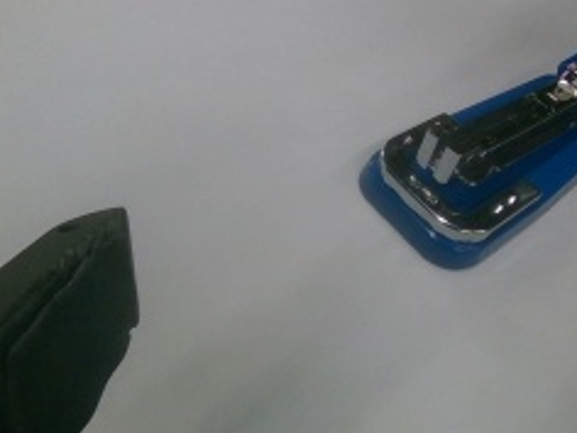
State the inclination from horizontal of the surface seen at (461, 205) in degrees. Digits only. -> 13
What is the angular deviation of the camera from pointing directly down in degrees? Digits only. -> 38
